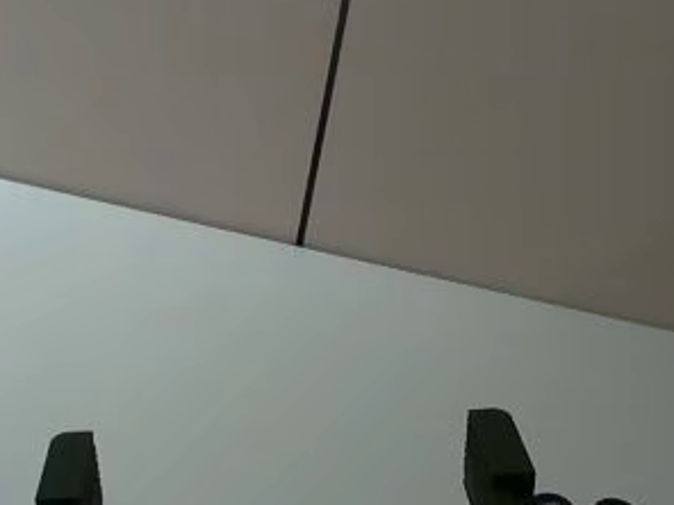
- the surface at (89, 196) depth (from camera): 23.8 in
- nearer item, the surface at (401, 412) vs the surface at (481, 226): The surface at (401, 412)
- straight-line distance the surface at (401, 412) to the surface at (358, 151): 6.5 in
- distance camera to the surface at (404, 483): 18.7 in
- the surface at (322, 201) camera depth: 23.4 in
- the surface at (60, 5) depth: 21.1 in
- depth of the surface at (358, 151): 22.5 in
